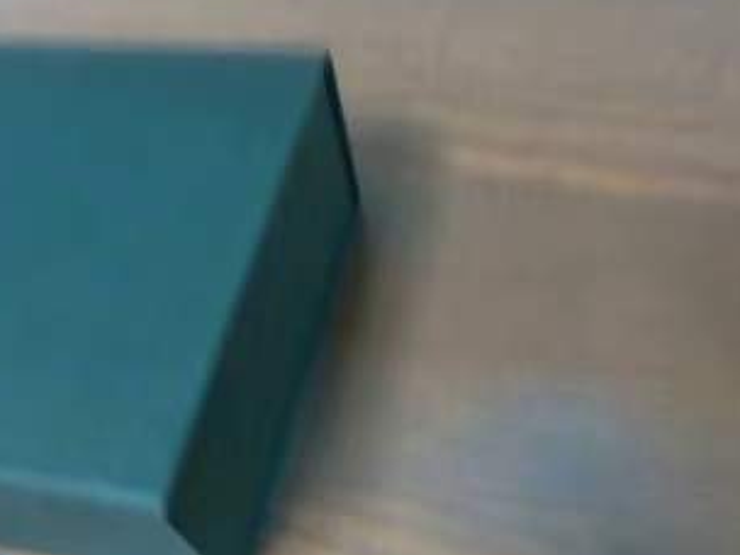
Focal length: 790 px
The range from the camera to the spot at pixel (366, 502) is 27.8 cm.
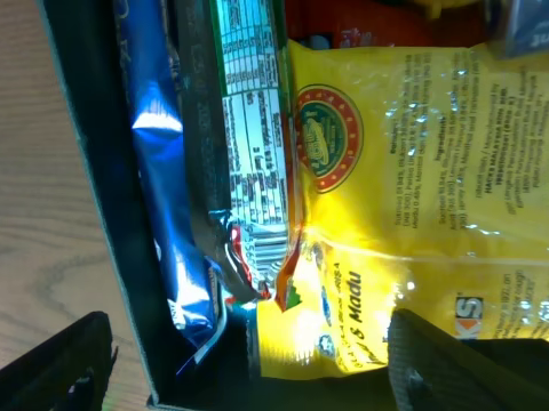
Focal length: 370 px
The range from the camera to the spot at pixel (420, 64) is 9.1 cm.
